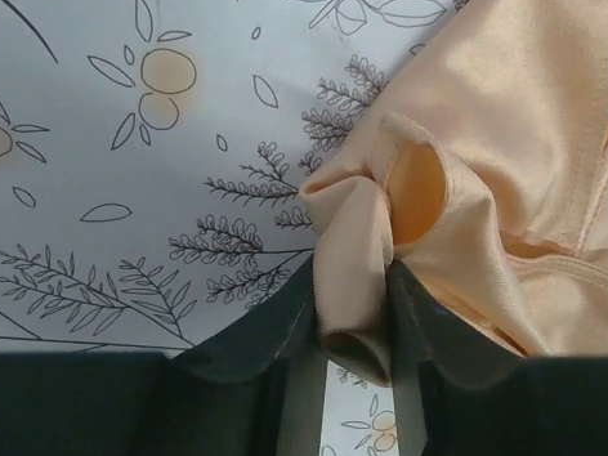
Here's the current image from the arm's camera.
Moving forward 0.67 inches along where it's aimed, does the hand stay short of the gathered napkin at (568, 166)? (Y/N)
Y.
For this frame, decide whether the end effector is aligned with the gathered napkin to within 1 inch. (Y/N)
N.
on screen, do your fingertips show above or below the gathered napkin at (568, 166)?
Below.
